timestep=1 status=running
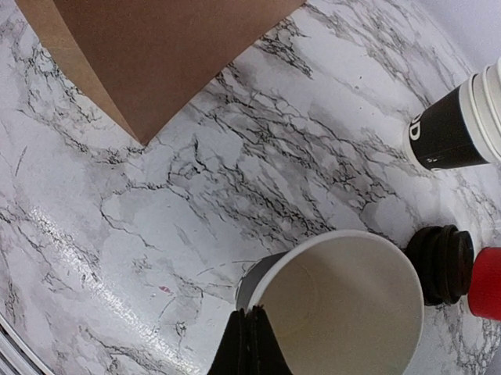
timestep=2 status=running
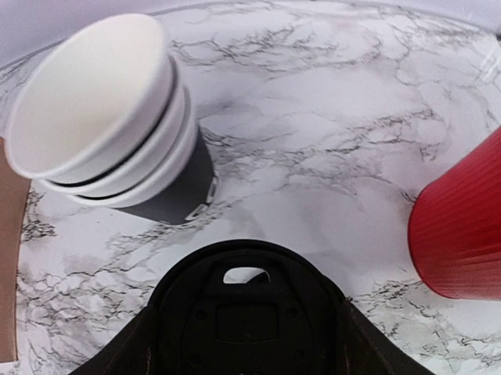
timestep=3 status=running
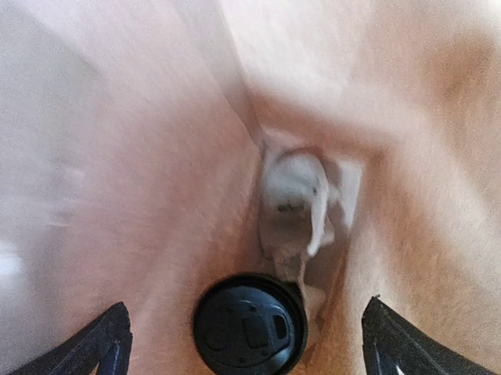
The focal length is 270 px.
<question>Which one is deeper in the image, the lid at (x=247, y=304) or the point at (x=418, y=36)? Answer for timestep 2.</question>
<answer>The point at (x=418, y=36).</answer>
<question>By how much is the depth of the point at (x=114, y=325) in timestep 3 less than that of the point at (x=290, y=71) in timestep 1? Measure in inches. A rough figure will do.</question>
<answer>7 in.</answer>
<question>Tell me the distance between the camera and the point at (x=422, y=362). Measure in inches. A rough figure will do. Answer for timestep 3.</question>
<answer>Approximately 2 in.</answer>
